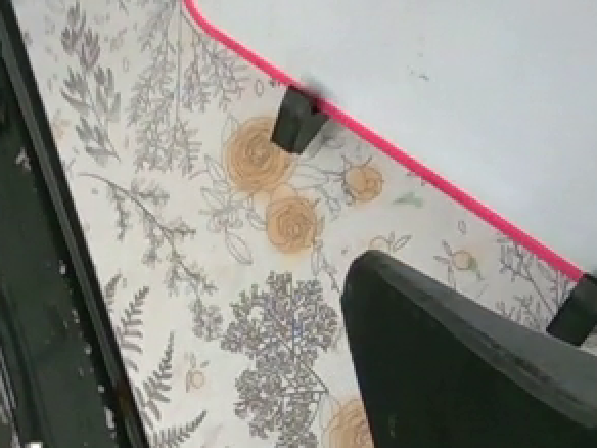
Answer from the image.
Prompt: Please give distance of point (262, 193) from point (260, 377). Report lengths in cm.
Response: about 9.0 centimeters

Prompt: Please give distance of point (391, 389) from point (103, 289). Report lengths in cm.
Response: about 36.7 centimeters

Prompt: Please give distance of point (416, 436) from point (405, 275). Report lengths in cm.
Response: about 2.2 centimeters

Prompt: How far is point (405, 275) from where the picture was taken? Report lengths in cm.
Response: about 13.3 centimeters

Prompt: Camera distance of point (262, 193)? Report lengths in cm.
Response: about 45.2 centimeters

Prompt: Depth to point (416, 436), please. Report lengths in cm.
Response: about 12.5 centimeters

